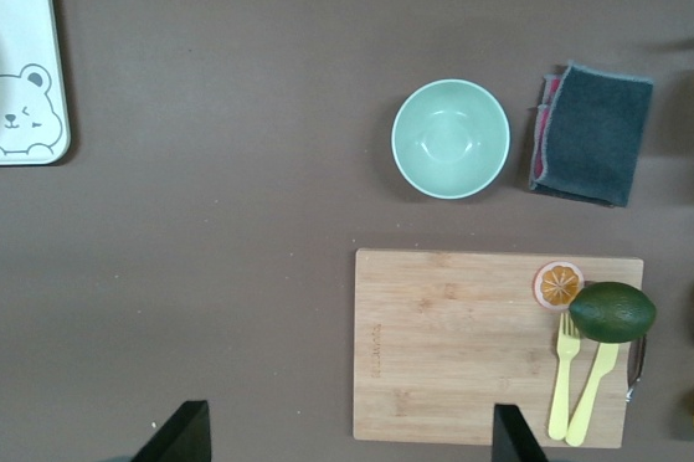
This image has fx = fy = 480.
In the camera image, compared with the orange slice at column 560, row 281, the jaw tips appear lower.
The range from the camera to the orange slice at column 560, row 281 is 55 cm.
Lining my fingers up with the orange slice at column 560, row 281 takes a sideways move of 21 cm right.
